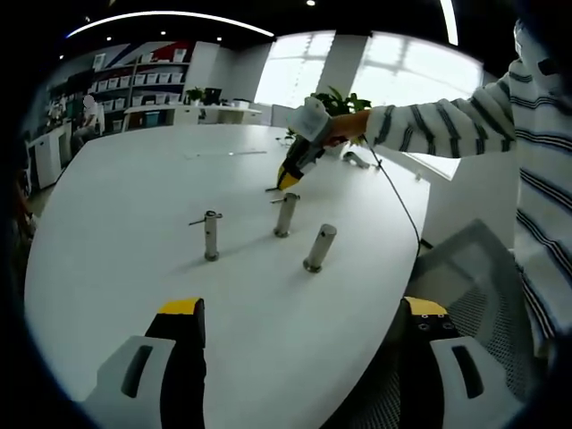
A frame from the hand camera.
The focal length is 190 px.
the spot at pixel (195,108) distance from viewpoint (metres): 2.14
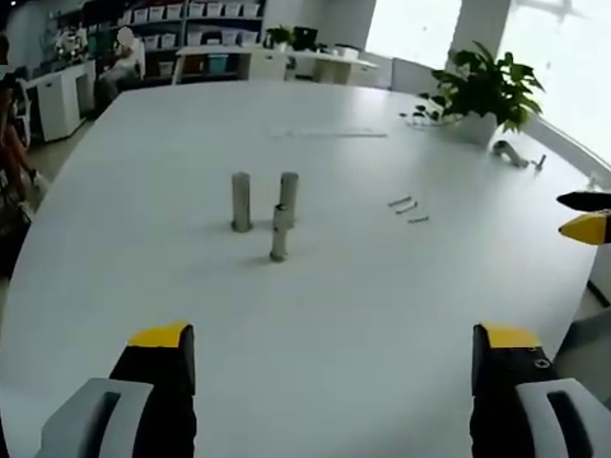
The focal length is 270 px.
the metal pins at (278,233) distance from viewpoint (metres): 0.25
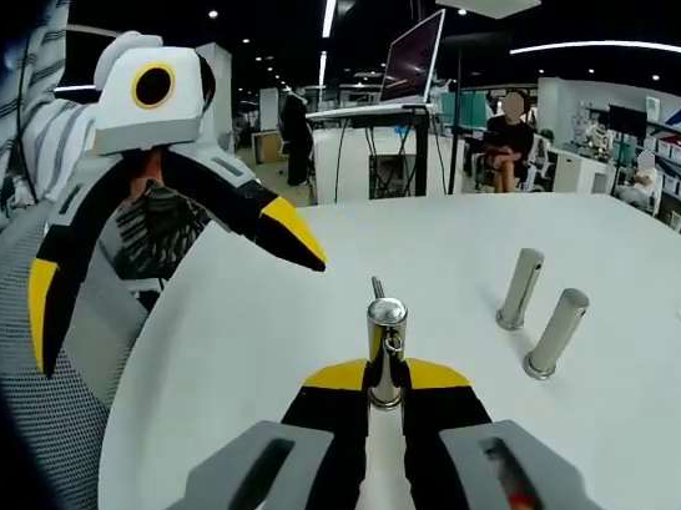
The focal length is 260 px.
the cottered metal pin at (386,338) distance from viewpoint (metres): 0.09
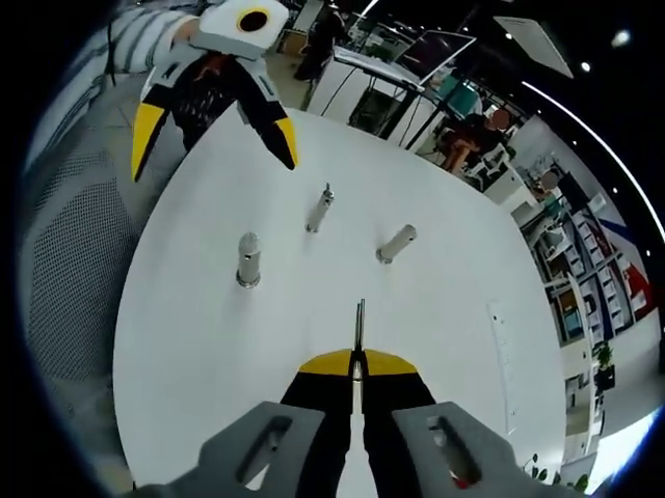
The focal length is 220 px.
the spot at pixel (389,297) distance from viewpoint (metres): 0.28
